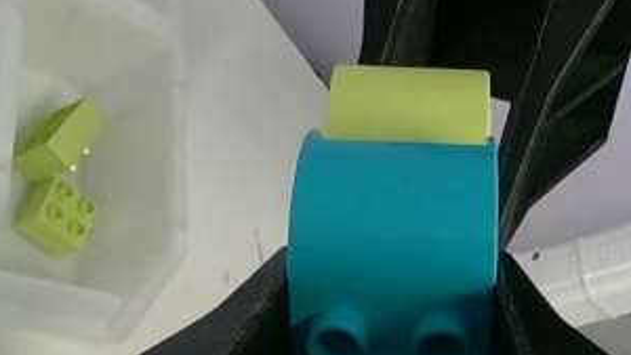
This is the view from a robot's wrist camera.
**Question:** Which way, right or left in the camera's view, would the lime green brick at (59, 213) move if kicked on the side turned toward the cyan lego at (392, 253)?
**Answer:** Left

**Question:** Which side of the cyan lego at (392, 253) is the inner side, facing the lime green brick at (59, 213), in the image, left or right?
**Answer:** Left

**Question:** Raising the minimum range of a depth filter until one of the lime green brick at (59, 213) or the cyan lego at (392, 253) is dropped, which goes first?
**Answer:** The cyan lego

